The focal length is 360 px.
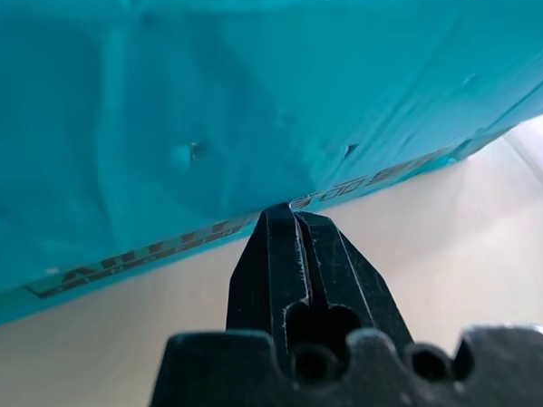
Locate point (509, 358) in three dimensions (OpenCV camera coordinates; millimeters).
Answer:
(34, 22, 52)

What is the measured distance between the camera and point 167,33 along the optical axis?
0.053 meters

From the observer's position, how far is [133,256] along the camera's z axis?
0.330 feet

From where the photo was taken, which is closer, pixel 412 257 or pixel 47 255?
pixel 47 255

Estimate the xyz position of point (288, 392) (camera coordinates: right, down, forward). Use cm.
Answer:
(0.2, 2.5, 4.8)

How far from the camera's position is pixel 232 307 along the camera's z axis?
65 millimetres

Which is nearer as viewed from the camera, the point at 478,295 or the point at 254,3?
the point at 254,3

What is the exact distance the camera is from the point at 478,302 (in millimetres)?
183

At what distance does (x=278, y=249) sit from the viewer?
0.072 meters

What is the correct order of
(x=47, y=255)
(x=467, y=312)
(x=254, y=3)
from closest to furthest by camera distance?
(x=254, y=3) < (x=47, y=255) < (x=467, y=312)

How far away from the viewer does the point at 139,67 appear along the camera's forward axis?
0.055 metres

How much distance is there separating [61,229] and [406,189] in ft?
0.594

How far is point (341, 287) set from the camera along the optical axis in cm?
6.6

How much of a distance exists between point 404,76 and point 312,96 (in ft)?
0.067

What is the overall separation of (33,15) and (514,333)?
0.082 m

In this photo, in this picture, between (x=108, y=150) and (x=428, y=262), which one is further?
(x=428, y=262)

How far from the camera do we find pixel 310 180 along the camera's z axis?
0.292ft

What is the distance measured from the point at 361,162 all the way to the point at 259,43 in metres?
0.053

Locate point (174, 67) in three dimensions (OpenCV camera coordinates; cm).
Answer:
(-1.6, -2.2, 5.7)

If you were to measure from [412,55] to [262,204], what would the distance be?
0.045 meters

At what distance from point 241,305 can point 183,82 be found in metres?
0.040

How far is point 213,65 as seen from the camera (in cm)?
5.8

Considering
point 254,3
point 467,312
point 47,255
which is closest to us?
point 254,3
